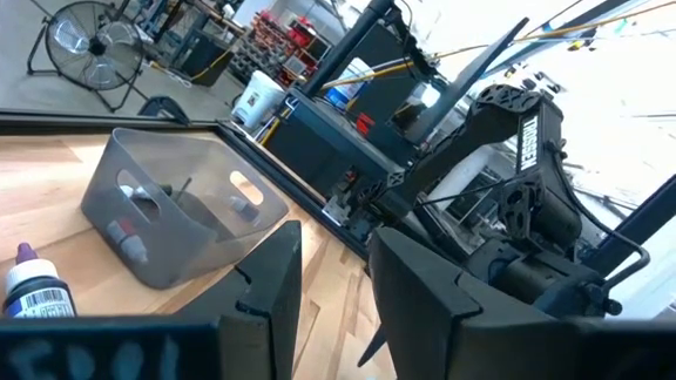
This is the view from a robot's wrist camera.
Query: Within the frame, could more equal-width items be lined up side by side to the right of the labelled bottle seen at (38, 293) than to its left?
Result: yes
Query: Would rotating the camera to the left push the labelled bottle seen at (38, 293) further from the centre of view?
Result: no
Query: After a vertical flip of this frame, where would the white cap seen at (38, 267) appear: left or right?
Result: left
